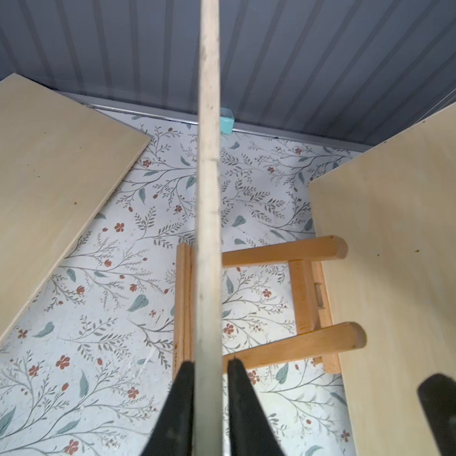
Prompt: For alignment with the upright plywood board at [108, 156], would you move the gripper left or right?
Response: The upright plywood board at [108, 156]? left.

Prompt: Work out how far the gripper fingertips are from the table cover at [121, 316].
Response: Looks like 333 millimeters.

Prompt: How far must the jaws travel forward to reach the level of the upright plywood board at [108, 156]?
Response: Around 392 millimeters forward.

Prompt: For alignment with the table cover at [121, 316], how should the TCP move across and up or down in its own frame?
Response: Move 134 millimeters left and 201 millimeters down.

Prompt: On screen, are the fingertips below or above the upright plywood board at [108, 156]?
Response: The fingertips appear below the upright plywood board at [108, 156] in the photo.

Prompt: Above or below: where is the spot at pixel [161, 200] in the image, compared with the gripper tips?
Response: The spot at pixel [161, 200] appears above the gripper tips in the image.

